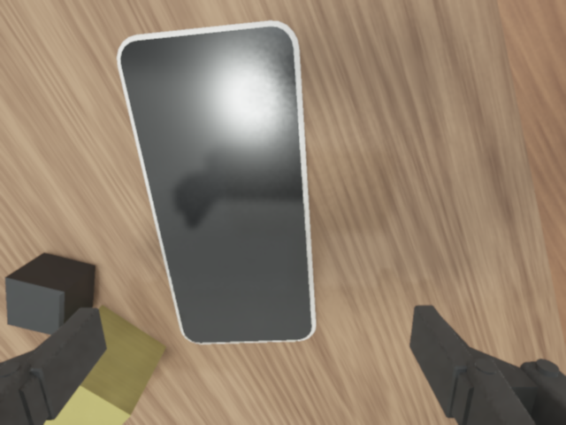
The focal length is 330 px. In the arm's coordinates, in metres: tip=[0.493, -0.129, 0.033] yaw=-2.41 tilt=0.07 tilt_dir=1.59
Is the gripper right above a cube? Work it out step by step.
Cube: at (48, 292)
Where the gripper would land: (269, 257)
Error right in the image ≈ -0.099 m
Error up in the image ≈ -0.010 m
Image right, in the arm's axes = (cos(yaw), sin(yaw)) = (cos(-2.41), sin(-2.41)) = (-0.744, -0.668)
Image up, in the arm's axes = (-sin(yaw), cos(yaw)) = (0.668, -0.744)
Move = error right · image right + error up · image up = -0.099 · (-0.744, -0.668) + (-0.010) · (0.668, -0.744) = (0.067, 0.074) m
New position = tip + move = (0.493, -0.129) + (0.067, 0.074) = (0.560, -0.055) m
Length of the move = √(0.067² + 0.074²) = 0.100 m
Lined up (within 0.02 m)? 0.100 ≥ 0.02, so no
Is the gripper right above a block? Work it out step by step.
Block: at (113, 375)
Where the gripper would land: (269, 257)
Error right in the image ≈ -0.074 m
Error up in the image ≈ -0.053 m
Image right, in the arm's axes = (cos(yaw), sin(yaw)) = (cos(-2.41), sin(-2.41)) = (-0.744, -0.668)
Image up, in the arm's axes = (-sin(yaw), cos(yaw)) = (0.668, -0.744)
Move = error right · image right + error up · image up = -0.074 · (-0.744, -0.668) + (-0.053) · (0.668, -0.744) = (0.020, 0.089) m
New position = tip + move = (0.493, -0.129) + (0.020, 0.089) = (0.513, -0.040) m
Length of the move = √(0.020² + 0.089²) = 0.091 m
Lined up (within 0.02 m)? 0.091 ≥ 0.02, so no
